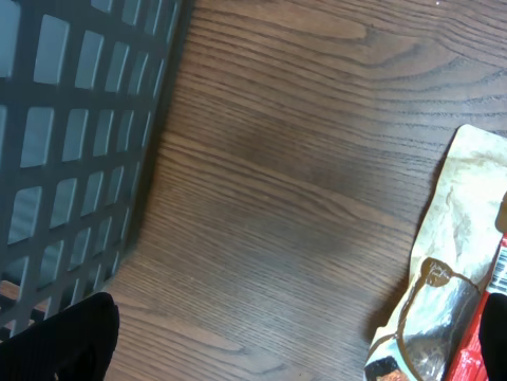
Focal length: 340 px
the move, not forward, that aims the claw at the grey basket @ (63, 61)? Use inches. Left by 3.6 in, then up by 2.3 in.
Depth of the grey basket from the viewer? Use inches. 5.4 in.
